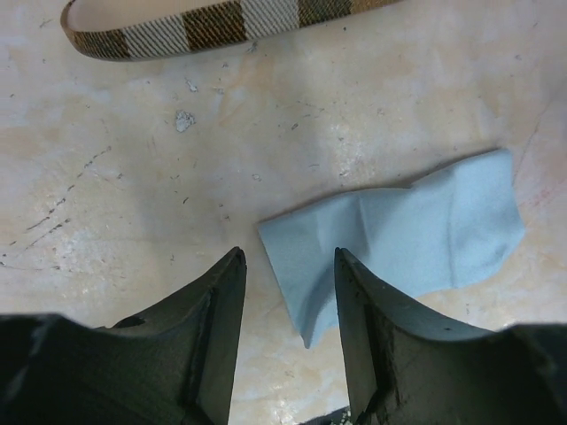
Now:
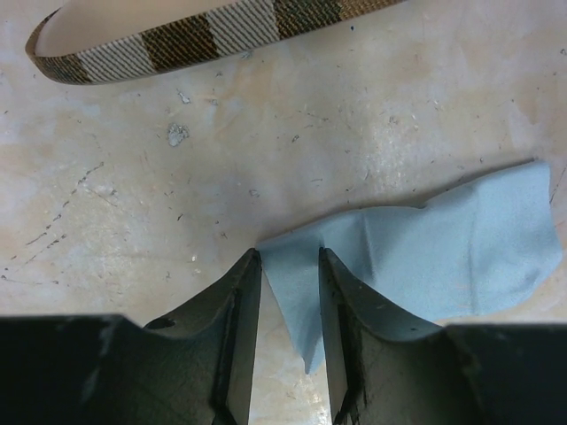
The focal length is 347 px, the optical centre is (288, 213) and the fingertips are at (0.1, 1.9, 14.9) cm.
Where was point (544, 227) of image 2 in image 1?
[509, 208]
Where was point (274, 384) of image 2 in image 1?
[273, 363]
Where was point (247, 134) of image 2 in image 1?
[250, 121]
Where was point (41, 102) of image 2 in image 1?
[49, 86]
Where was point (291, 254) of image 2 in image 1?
[290, 234]
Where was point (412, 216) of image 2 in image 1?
[400, 196]
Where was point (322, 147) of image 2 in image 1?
[318, 135]
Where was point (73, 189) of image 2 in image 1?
[79, 172]
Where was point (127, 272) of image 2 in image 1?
[131, 255]
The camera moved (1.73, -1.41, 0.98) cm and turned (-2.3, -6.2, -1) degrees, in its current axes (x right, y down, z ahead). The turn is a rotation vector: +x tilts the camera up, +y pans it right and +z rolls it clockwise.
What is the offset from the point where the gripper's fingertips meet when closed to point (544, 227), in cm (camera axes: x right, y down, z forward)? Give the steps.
In image 1: (509, 208)
Lens distortion: small
Without the rotation = (509, 208) rotated by (2.3, 6.2, 1) degrees = (566, 198)
Shift in y = 198 - 227 = -29 px
Pixels from centre = 198 - 213 = -15 px
Depth = (focal length · move down - pixels from centre · move ahead) / shift = (347 · (-1.41) - (-15) · 0.98) / (-29) = (-489.27 - (-14.7)) / (-29) = -474.57 / (-29) = 16.4 cm
Right of the camera ≈ 12.3 cm
Down from the camera ≈ 0.7 cm
From the fingertips = (right, down, depth) - fingertips = (12.3, 0.7, 16.4) - (0.1, 1.9, 14.9) = (12.2, -1.2, 1.5) cm
Between the fingers? no
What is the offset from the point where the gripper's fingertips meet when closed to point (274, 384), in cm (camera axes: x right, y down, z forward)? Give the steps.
In image 1: (273, 363)
Lens distortion: small
Without the rotation = (273, 363) rotated by (2.3, 6.2, 1) degrees = (308, 347)
Shift in y = 347 - 384 = -37 px
Pixels from centre = 347 - 213 = 134 px
Depth = (focal length · move down - pixels from centre · move ahead) / shift = (347 · (-1.41) - 134 · 0.98) / (-37) = (-489.27 - 131.32) / (-37) = -620.59 / (-37) = 16.8 cm
Right of the camera = (x - centre x) · depth / focal length = (274 - 288) · 16.8 / 347 = -0.7 cm
Down from the camera = (y - centre y) · depth / focal length = (384 - 213) · 16.8 / 347 = 8.3 cm
From the fingertips = (right, down, depth) - fingertips = (-0.7, 8.3, 16.8) - (0.1, 1.9, 14.9) = (-0.8, 6.4, 1.9) cm
Between the fingers? no
